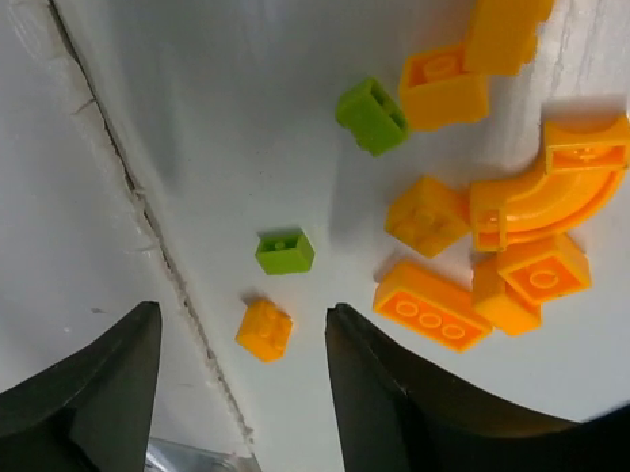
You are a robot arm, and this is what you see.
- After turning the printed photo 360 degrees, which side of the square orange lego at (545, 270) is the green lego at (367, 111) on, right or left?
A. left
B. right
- A. left
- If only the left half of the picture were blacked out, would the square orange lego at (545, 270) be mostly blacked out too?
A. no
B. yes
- A. no
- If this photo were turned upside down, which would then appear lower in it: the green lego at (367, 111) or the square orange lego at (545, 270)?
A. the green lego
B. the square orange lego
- A. the green lego
